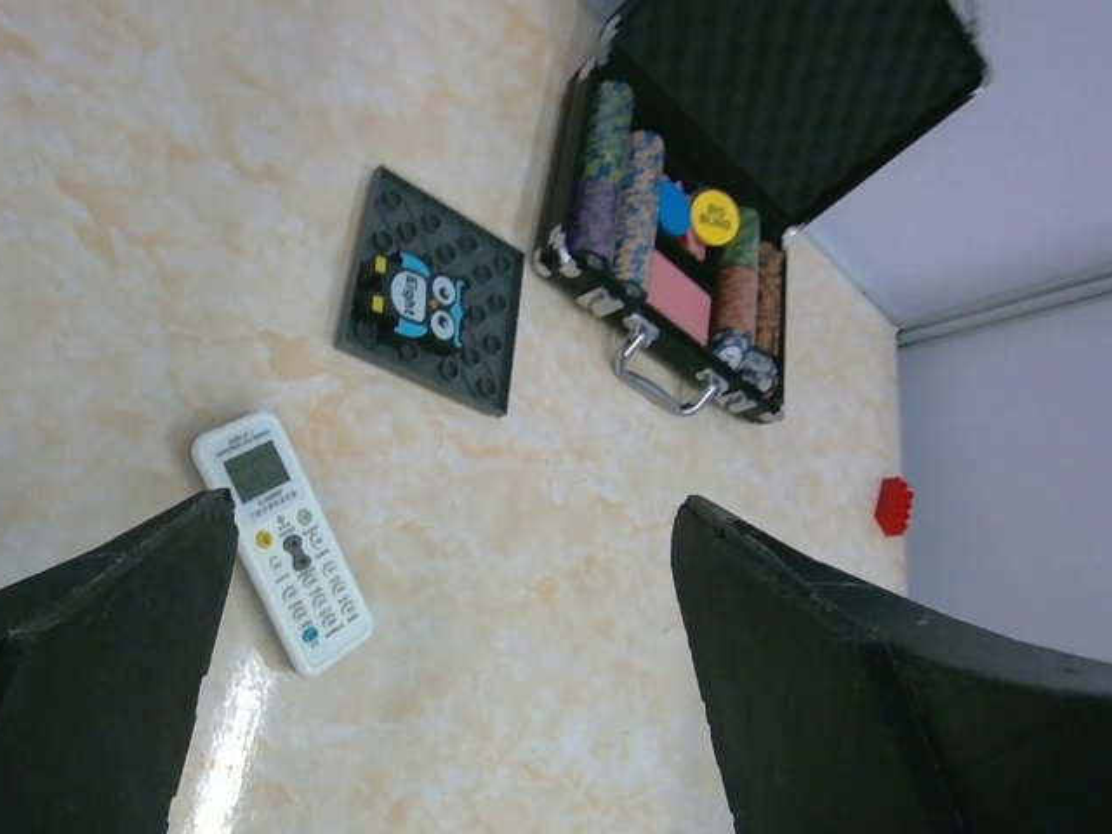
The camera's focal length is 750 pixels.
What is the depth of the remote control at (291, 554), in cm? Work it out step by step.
Real span ~ 13.0 cm
Opposite edges: (228, 425), (342, 658)
Span in pixels = sqrt((342 - 228)**2 + (658 - 425)**2) = 259 px
Depth = focal length * real span / span in pixels = 750 * 13.0 / 259 = 37.6 cm
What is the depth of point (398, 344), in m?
0.46
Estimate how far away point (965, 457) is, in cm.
92.5
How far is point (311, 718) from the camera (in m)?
0.39
